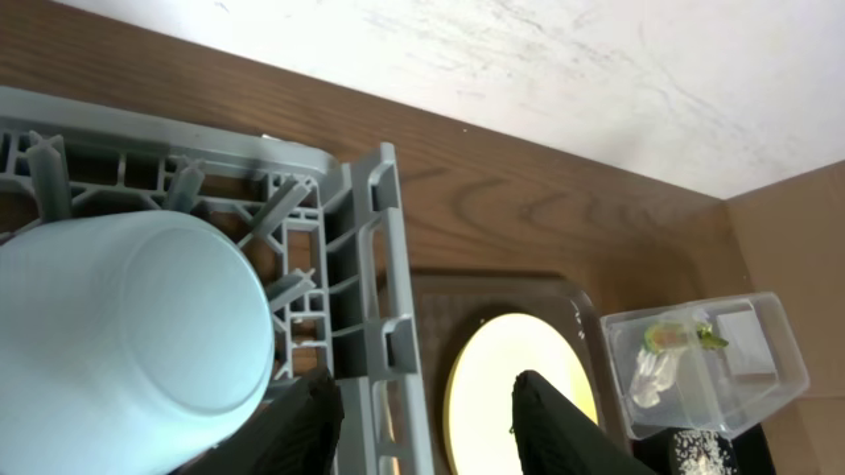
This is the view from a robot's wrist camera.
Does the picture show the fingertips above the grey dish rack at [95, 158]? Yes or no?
No.
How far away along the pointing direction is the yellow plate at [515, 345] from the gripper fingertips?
Approx. 25.0 centimetres.
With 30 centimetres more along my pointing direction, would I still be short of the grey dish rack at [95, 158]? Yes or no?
No.
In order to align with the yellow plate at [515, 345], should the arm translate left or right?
Right.
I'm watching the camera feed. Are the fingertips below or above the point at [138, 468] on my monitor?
Above.
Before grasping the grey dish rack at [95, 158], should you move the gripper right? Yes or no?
No.
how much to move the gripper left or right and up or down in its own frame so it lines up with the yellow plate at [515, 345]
Right by 8.5 centimetres, down by 19.8 centimetres.
